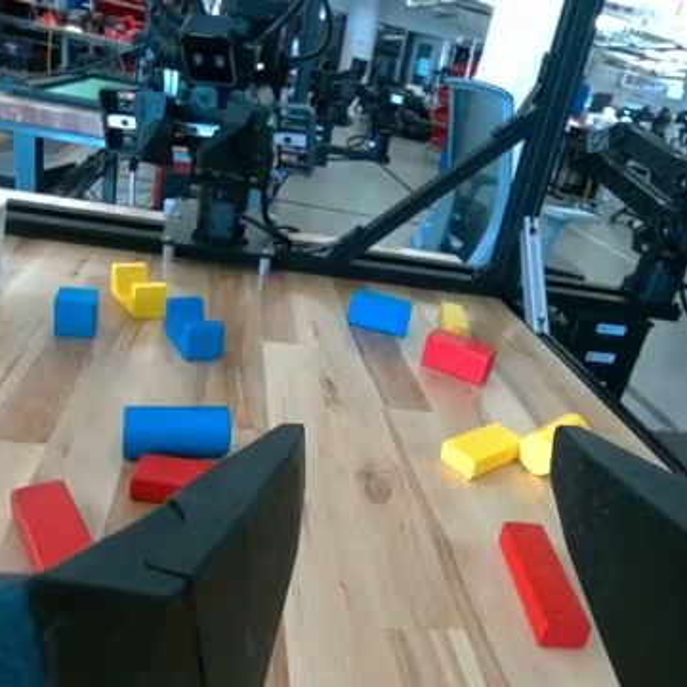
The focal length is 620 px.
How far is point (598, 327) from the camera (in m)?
0.88
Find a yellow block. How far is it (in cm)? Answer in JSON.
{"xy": [483, 449], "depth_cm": 43.7}
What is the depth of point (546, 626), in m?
0.30
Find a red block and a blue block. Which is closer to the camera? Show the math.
Red block: at (560, 621), depth ≈ 30.5 cm
Blue block: at (382, 312), depth ≈ 63.5 cm
Comparison: 30.5 < 63.5
Answer: red block
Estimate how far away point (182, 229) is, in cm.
72.6
